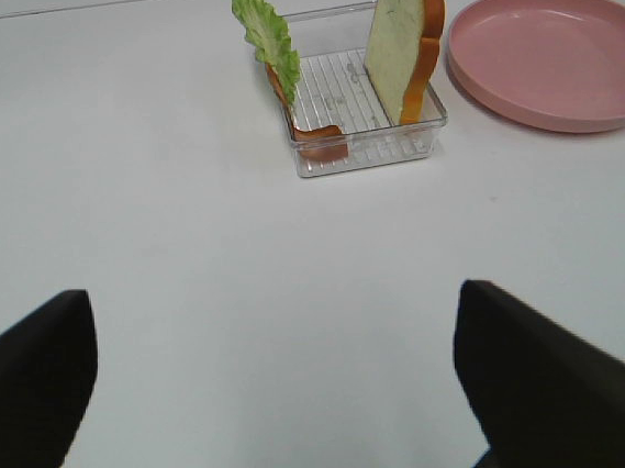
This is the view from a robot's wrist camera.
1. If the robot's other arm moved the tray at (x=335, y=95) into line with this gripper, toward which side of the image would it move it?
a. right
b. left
b
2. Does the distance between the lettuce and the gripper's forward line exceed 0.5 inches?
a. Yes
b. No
a
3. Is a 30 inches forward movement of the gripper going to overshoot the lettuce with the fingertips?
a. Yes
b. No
a
